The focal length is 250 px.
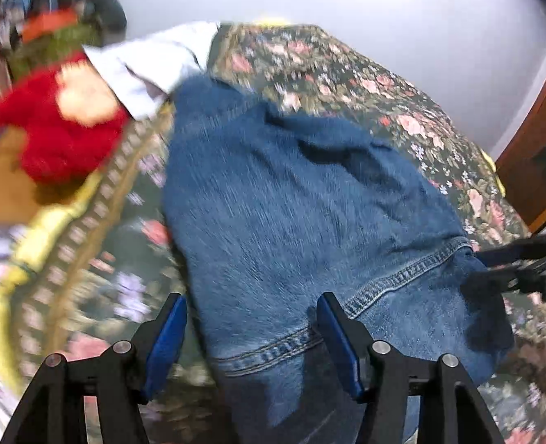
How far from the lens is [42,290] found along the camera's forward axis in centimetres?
11.1

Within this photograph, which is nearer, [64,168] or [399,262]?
[399,262]

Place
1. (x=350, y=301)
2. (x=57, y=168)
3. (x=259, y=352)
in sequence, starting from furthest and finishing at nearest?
(x=57, y=168), (x=350, y=301), (x=259, y=352)

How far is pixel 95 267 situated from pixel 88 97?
0.299 meters

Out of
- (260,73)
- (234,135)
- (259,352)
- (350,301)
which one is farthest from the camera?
(260,73)

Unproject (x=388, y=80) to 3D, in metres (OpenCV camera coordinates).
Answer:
(0.348, -0.414, 0.600)

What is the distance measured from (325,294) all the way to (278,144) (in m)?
0.105

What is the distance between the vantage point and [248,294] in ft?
0.392

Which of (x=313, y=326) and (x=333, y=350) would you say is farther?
(x=313, y=326)

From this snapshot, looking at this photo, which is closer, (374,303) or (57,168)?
(374,303)

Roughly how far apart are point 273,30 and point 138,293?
0.723m

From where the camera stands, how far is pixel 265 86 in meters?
0.412

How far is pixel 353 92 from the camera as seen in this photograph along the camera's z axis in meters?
0.539

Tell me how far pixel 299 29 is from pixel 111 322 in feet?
2.553

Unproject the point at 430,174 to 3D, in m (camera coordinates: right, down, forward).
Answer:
(0.248, -0.077, 0.334)

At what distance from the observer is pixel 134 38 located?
101.6 centimetres

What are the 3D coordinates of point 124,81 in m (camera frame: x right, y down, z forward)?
(-0.247, -0.247, 0.329)

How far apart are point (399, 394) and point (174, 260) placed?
0.531ft

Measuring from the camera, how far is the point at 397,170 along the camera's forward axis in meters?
0.183

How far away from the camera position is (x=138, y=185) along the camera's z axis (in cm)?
19.4

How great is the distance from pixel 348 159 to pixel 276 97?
0.235 meters

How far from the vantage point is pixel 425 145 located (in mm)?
358

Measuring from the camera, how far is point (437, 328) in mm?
132
